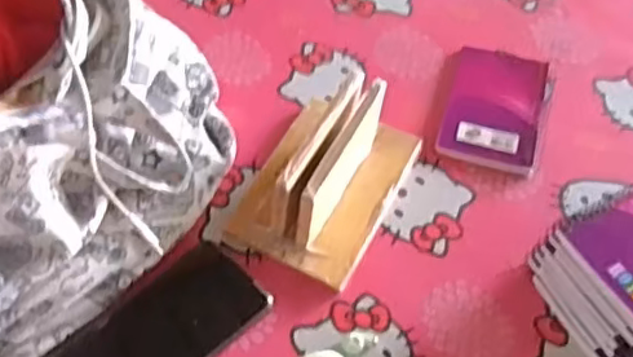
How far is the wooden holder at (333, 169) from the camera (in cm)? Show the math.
Opposite edges: (382, 79), (278, 262)
Actual size: about 16.4 cm
Apparent size = sqrt((382 - 278)^2 + (262 - 79)^2) = 210 px
Focal length: about 730 px
Distance = focal length * actual size / apparent size = 730 * 16.4 / 210 = 57.0 cm
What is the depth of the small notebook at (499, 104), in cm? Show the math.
Opposite edges: (503, 52), (480, 167)
Actual size: about 10.3 cm
Apparent size = sqrt((503 - 480)^2 + (167 - 52)^2) = 117 px
Distance = focal length * actual size / apparent size = 730 * 10.3 / 117 = 64.3 cm
